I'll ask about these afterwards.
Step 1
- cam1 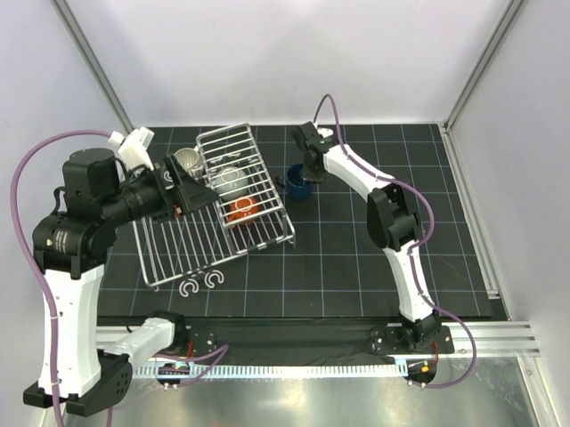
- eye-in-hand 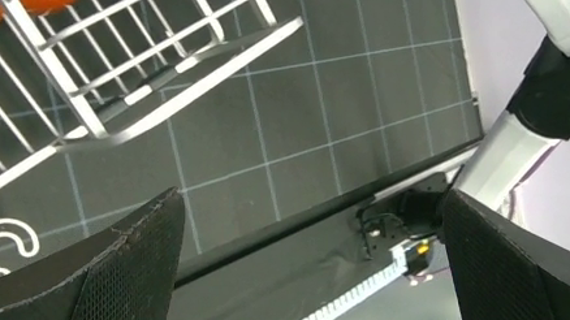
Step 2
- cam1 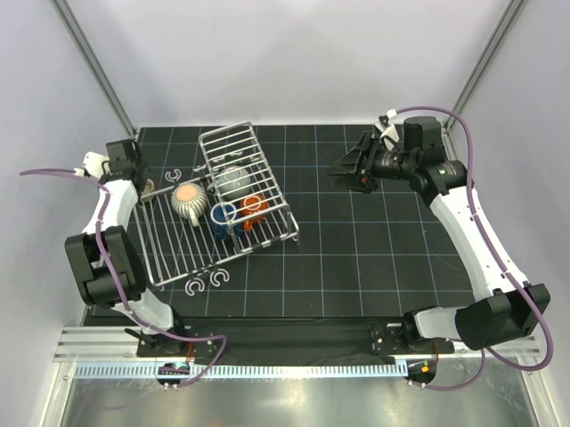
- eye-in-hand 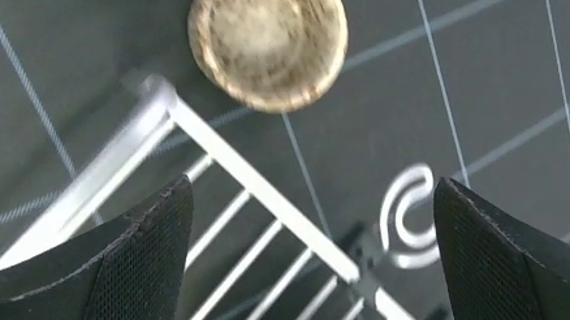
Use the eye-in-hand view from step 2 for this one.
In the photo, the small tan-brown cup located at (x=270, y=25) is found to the left of the gripper.
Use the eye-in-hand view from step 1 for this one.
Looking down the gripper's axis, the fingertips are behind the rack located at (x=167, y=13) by 363 millimetres.
